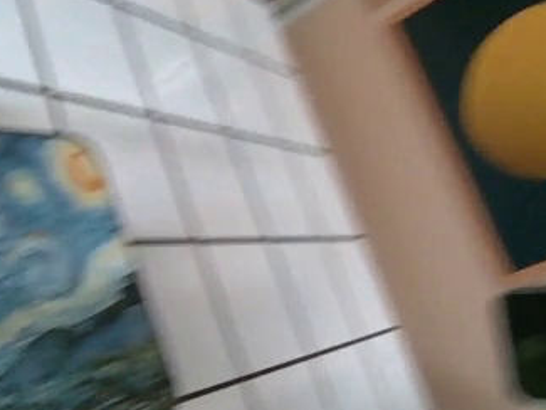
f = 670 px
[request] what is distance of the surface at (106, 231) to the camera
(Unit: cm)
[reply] about 27.8 cm
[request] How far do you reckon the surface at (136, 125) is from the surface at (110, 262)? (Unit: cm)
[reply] about 21.2 cm
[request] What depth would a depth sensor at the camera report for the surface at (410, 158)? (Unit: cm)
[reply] about 75.8 cm
